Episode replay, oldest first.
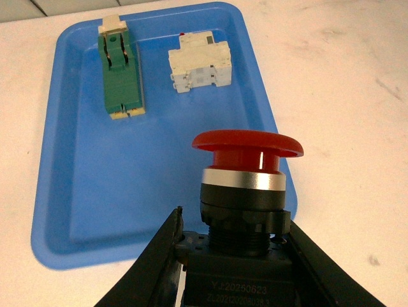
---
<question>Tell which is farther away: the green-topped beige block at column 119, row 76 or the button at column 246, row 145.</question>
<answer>the green-topped beige block</answer>
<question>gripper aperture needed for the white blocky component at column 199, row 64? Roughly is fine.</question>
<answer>74 millimeters</answer>
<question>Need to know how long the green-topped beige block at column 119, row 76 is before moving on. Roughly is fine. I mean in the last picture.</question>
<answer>137 millimeters</answer>
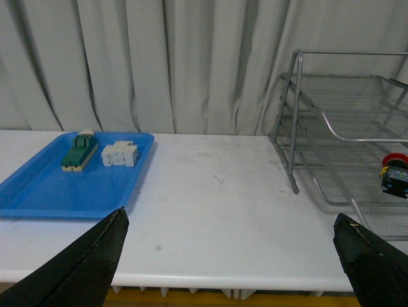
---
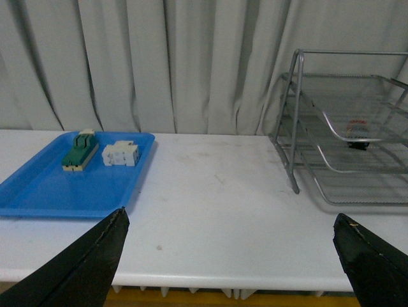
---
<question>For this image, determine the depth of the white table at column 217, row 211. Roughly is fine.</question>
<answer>480 millimeters</answer>
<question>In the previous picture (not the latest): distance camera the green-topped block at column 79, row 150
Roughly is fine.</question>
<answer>612 millimeters</answer>
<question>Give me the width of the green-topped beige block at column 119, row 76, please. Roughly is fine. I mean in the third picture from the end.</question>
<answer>44 millimeters</answer>
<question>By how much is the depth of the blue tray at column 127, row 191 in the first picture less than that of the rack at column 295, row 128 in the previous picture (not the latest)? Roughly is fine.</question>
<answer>245 millimeters</answer>
